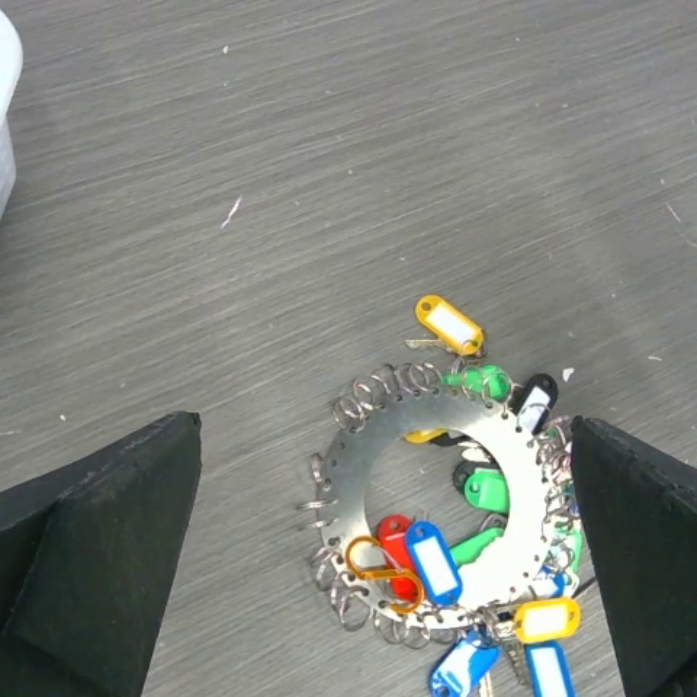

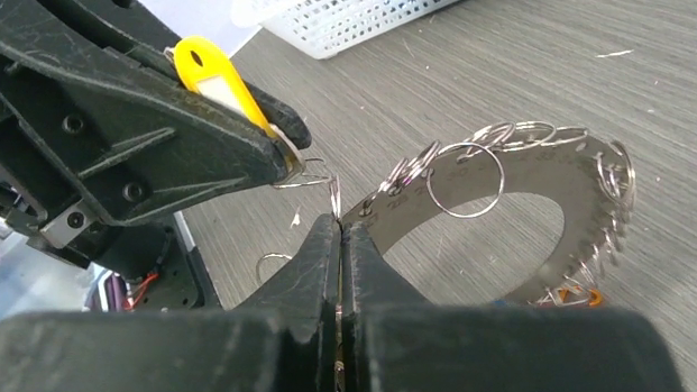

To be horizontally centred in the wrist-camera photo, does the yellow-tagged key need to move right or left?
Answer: right
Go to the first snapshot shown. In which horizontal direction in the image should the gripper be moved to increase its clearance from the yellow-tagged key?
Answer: left
